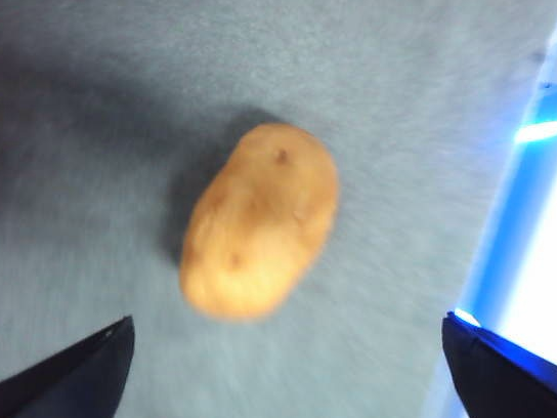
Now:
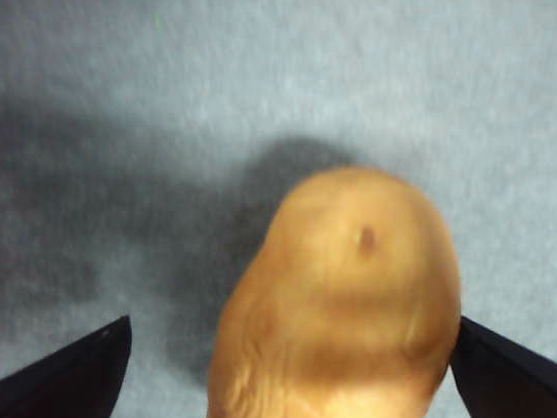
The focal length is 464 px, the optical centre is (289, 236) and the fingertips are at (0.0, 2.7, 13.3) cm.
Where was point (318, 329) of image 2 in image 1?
[249, 200]
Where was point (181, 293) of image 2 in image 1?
[171, 198]
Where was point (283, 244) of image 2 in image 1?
[237, 155]
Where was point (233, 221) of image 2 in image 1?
[209, 155]
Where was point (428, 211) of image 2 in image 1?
[320, 148]
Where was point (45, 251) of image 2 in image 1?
[88, 160]
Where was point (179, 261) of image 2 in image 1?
[172, 177]
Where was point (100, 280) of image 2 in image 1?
[121, 182]
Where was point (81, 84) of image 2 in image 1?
[127, 60]
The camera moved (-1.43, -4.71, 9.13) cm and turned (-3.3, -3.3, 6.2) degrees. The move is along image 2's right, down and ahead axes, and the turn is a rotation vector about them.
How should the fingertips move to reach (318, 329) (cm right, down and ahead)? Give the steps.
Same point in image 1: (249, 200)
Lens distortion: small
Without the rotation = (249, 200) rotated by (3.3, 3.3, -6.2) degrees = (271, 176)
Shift in y = 176 - 329 = -153 px
Pixels from centre = 176 - 236 = -60 px
Depth = (focal length * move down - pixels from centre * move ahead) / shift = (464 * (-4.71) - (-60) * 9.13) / (-153) = (-2185.44 - (-547.8)) / (-153) = -1637.64 / (-153) = 10.7 cm
Right of the camera = (x - centre x) * depth / focal length = (318 - 289) * 10.7 / 464 = 0.7 cm
Down from the camera = (y - centre y) * depth / focal length = (329 - 236) * 10.7 / 464 = 2.1 cm
Offset = (right, down, depth) - fingertips = (0.7, 2.1, 10.7) - (0.0, 2.7, 13.3) = (0.7, -0.6, -2.6) cm
Between the fingers? maybe
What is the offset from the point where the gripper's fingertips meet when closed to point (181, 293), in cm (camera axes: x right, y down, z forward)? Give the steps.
Same point in image 1: (171, 198)
Lens distortion: small
Without the rotation = (171, 198) rotated by (3.3, 3.3, -6.2) degrees = (194, 183)
Shift in y = 183 - 293 = -110 px
Pixels from centre = 183 - 236 = -53 px
Depth = (focal length * move down - pixels from centre * move ahead) / shift = (464 * (-4.71) - (-53) * 9.13) / (-110) = (-2185.44 - (-483.89)) / (-110) = -1701.55 / (-110) = 15.5 cm
Right of the camera = (x - centre x) * depth / focal length = (181 - 289) * 15.5 / 464 = -3.6 cm
Down from the camera = (y - centre y) * depth / focal length = (293 - 236) * 15.5 / 464 = 1.9 cm
Offset = (right, down, depth) - fingertips = (-3.6, 1.9, 15.5) - (0.0, 2.7, 13.3) = (-3.6, -0.8, 2.2) cm
Between the fingers? no
